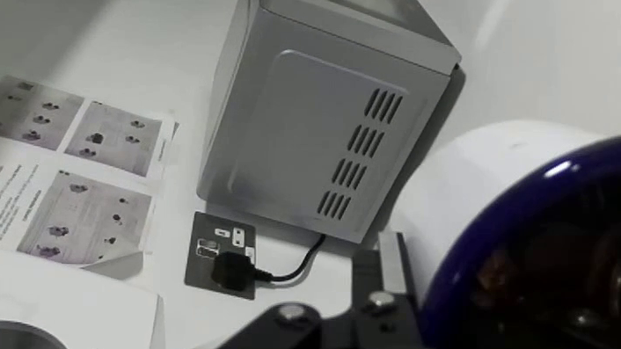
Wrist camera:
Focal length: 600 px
- Is the point at x=109, y=44 or the point at x=170, y=247 the nearer one?
- The point at x=170, y=247.
- How far is the point at x=177, y=226 from where the picture was taken, in centimetres? A rough figure will do.
- 76 cm.
- Tell me how far into the scene the point at x=126, y=152 sits, measured from the camera. Give it in centimetres. A rough figure will do.
- 85 cm.
- How far away from the viewer does the point at x=412, y=135 sit, in centimetres? A rough figure will do.
- 74 cm.
- What's the distance from my viewpoint to the point at x=19, y=300, in centimetres? A rough figure will do.
- 41 cm.
- How far is the point at x=170, y=247 to the point at x=126, y=152, in centimetres? A rough figure will do.
- 20 cm.
